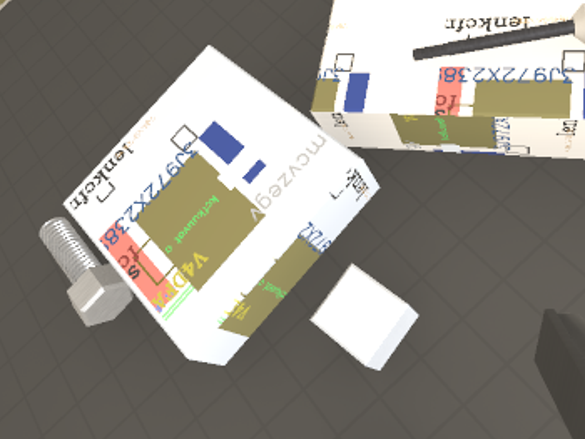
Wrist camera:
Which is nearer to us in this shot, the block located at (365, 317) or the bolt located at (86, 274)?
The block.

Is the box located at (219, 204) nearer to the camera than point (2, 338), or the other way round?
The box located at (219, 204).

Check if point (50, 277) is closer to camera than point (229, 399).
No.

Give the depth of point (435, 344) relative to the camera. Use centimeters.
17.7 centimetres.

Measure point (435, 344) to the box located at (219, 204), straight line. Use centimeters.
7.8 centimetres.

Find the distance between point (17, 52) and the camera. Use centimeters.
28.3 centimetres.

